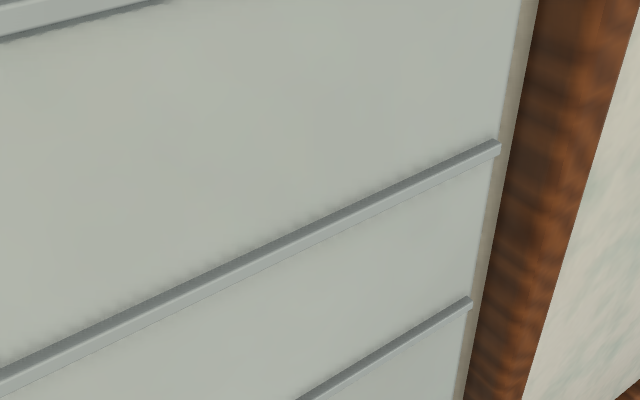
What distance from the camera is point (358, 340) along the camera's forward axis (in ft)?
0.868

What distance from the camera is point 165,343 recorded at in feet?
0.641

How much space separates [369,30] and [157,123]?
69 millimetres

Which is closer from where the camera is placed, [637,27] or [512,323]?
[637,27]

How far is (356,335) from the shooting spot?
0.857 ft

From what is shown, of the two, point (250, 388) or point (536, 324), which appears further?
point (536, 324)

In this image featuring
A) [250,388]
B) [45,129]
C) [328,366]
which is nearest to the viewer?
[45,129]

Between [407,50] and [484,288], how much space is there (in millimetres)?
229

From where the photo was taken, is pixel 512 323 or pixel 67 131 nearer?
pixel 67 131

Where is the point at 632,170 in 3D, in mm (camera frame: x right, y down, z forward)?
(203, -19, 385)

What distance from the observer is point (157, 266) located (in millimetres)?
177

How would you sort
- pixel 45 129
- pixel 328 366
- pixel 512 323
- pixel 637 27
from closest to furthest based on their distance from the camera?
pixel 45 129
pixel 328 366
pixel 637 27
pixel 512 323

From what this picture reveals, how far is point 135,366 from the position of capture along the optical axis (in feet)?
0.633

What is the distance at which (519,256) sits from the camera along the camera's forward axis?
1.111ft

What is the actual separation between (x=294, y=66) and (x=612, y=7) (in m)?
0.155

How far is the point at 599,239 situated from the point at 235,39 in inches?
13.62

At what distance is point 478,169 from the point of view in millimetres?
249

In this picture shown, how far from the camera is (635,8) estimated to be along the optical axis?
255 millimetres

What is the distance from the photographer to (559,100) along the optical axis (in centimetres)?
27.4

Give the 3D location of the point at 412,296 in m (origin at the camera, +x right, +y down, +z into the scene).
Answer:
(0.042, 0.044, 0.272)

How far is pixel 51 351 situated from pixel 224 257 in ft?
0.185

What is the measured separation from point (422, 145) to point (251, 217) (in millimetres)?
72

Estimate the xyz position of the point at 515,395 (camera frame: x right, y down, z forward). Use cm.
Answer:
(14.1, 14.1, 42.8)
